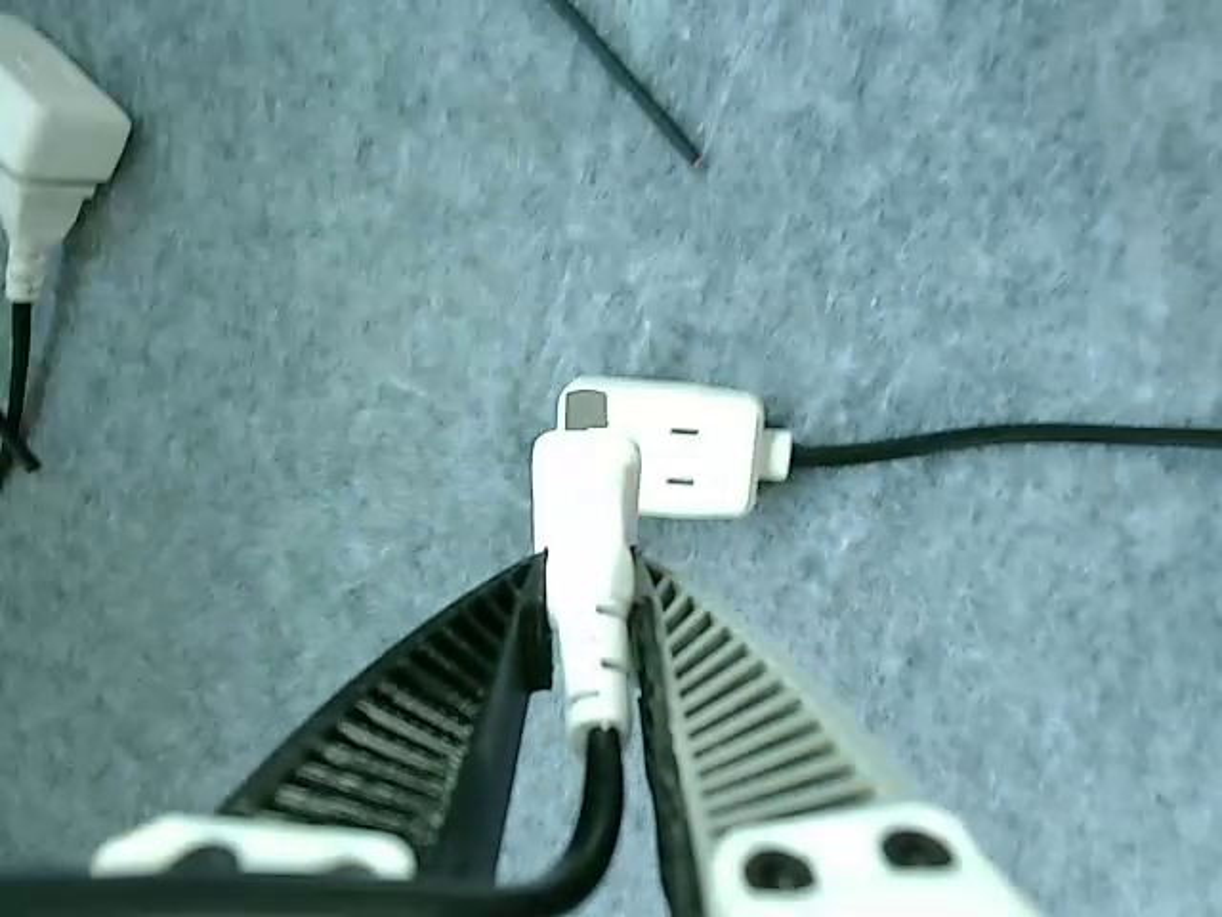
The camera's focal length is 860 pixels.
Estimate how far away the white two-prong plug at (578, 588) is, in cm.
12.3
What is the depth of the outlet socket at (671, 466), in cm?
20.7
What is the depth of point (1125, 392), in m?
0.20
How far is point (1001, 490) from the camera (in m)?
0.21
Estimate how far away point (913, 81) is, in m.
0.19
